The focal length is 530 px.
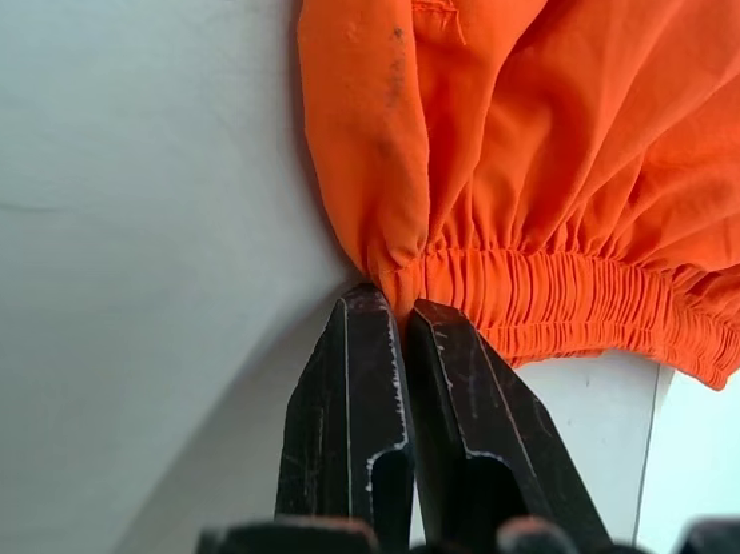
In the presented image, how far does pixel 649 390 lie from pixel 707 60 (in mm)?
127

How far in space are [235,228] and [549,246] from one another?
0.069 meters

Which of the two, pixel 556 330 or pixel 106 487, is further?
pixel 556 330

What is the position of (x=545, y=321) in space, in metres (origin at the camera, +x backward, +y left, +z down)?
(-0.118, -0.039, 0.010)

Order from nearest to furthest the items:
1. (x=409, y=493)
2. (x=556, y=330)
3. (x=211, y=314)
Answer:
(x=409, y=493) → (x=211, y=314) → (x=556, y=330)

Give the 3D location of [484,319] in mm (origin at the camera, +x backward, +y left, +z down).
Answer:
(-107, -23, 8)

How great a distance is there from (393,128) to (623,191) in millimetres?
68

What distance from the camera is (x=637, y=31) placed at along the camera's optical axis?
0.324ft

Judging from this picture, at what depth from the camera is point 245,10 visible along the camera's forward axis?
8.1 cm

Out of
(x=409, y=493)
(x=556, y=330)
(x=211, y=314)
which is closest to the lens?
(x=409, y=493)

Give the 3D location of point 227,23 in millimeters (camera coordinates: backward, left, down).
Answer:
(-80, 22, -39)

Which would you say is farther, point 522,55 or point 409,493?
point 522,55

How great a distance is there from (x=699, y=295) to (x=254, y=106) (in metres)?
0.140

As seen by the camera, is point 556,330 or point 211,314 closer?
point 211,314

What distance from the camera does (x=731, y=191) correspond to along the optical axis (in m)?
0.132

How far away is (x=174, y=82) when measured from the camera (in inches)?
2.98

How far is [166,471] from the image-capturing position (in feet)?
0.284

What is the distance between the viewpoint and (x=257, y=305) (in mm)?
92

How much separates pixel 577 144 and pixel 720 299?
0.305 feet

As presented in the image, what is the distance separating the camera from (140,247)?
7.7 centimetres

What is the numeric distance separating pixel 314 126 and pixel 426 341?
37mm

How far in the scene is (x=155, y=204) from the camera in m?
0.077

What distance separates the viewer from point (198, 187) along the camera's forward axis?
0.081m
